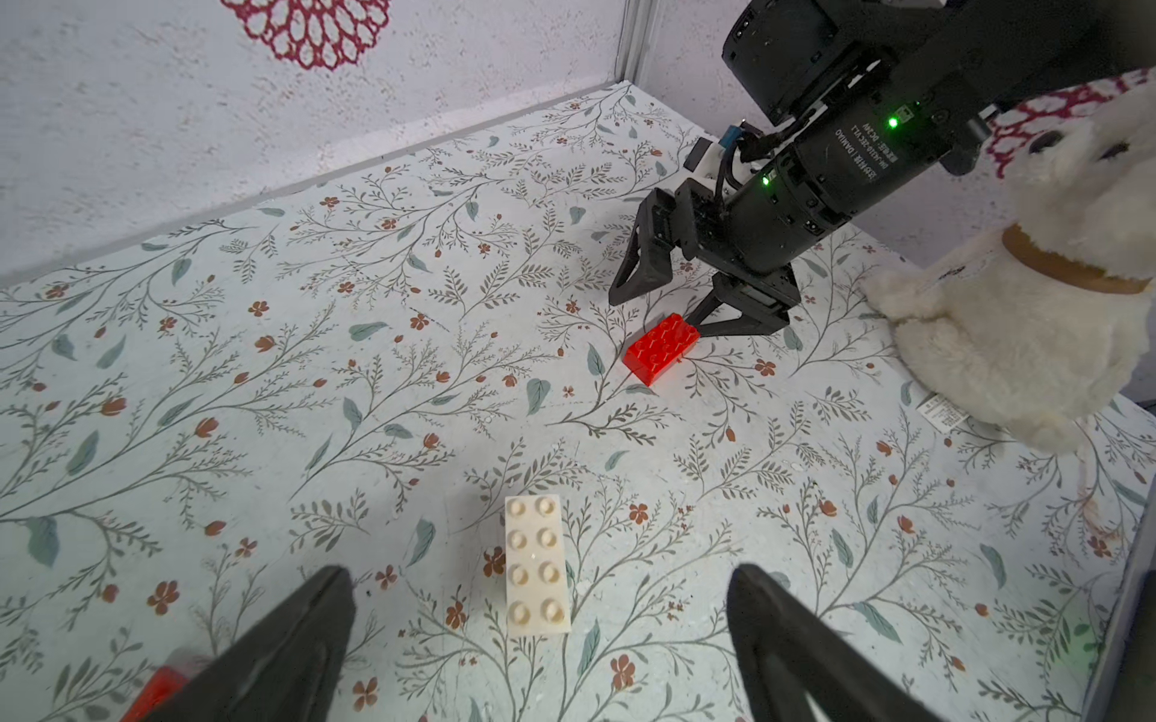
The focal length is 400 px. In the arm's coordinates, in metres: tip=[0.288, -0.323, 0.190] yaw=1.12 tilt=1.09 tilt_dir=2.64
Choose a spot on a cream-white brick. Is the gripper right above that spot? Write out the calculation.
Cream-white brick: pixel (538, 566)
Going straight down, the gripper lands at: (528, 629)
Error right in the picture ≈ 0.004 m
Error up in the picture ≈ 0.026 m
Picture right, in the arm's axes = (cos(yaw), sin(yaw)) = (cos(1.12), sin(1.12)) = (0.436, 0.900)
Picture up, in the arm's axes = (-sin(yaw), cos(yaw)) = (-0.900, 0.436)
Move = error right × picture right + error up × picture up = 0.004 × (0.436, 0.900) + 0.026 × (-0.900, 0.436) = (-0.022, 0.015) m
Target = tip + move = (0.288, -0.323) + (-0.022, 0.015) = (0.266, -0.308) m
Length of the move = √((-0.022)² + 0.015²) = 0.027 m
Lined up (within 0.02 m)? 0.027 ≥ 0.02, so no
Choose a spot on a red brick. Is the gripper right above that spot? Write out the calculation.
Red brick: pixel (661, 348)
Going straight down, the gripper lands at: (528, 629)
Error right in the picture ≈ 0.108 m
Error up in the picture ≈ 0.192 m
Picture right, in the arm's axes = (cos(yaw), sin(yaw)) = (cos(1.12), sin(1.12)) = (0.436, 0.900)
Picture up, in the arm's axes = (-sin(yaw), cos(yaw)) = (-0.900, 0.436)
Move = error right × picture right + error up × picture up = 0.108 × (0.436, 0.900) + 0.192 × (-0.900, 0.436) = (-0.126, 0.181) m
Target = tip + move = (0.288, -0.323) + (-0.126, 0.181) = (0.162, -0.142) m
Length of the move = √((-0.126)² + 0.181²) = 0.221 m
Lined up (within 0.02 m)? 0.221 ≥ 0.02, so no
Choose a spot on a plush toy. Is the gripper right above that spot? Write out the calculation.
Plush toy: pixel (1013, 337)
Going straight down, the gripper lands at: (528, 629)
Error right in the picture ≈ 0.379 m
Error up in the picture ≈ 0.185 m
Picture right, in the arm's axes = (cos(yaw), sin(yaw)) = (cos(1.12), sin(1.12)) = (0.436, 0.900)
Picture up, in the arm's axes = (-sin(yaw), cos(yaw)) = (-0.900, 0.436)
Move = error right × picture right + error up × picture up = 0.379 × (0.436, 0.900) + 0.185 × (-0.900, 0.436) = (-0.001, 0.422) m
Target = tip + move = (0.288, -0.323) + (-0.001, 0.422) = (0.287, 0.099) m
Length of the move = √((-0.001)² + 0.422²) = 0.422 m
Lined up (within 0.02 m)? 0.422 ≥ 0.02, so no
